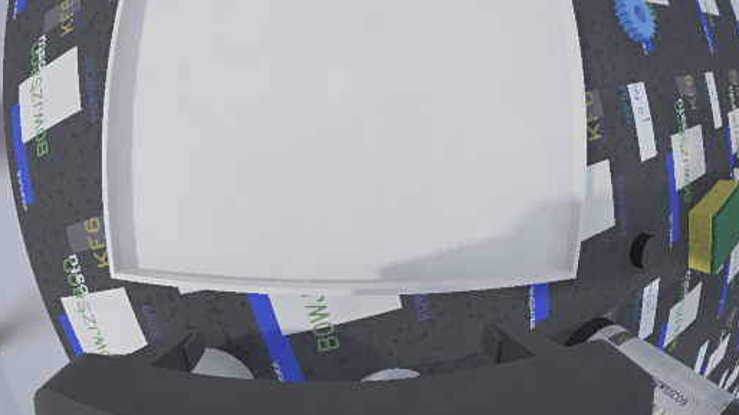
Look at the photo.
**Which is closest to the camera between the cap at (644, 252) and the tray at (342, 115)?**
the tray

**Guess how far the sponge at (703, 226) is from the lens. A rough figure will do.**
18 cm

**What's the depth of the gear at (630, 19) in this frame? A rough figure will do.**
16 cm

**Along the viewing direction, how far away is point (478, 142)? A rough figure will do.**
16 cm

**Tell me how far into the scene point (365, 266) sits, measured from the camera. A rough figure will do.**
17 cm

**Distance of point (381, 152) from the lens? A rough figure will do.**
16 cm

**So how far away from us is point (485, 2) in this picture? A rough figure will do.**
15 cm

**Depth of point (383, 352) from the viewer? A rough figure will do.**
18 cm

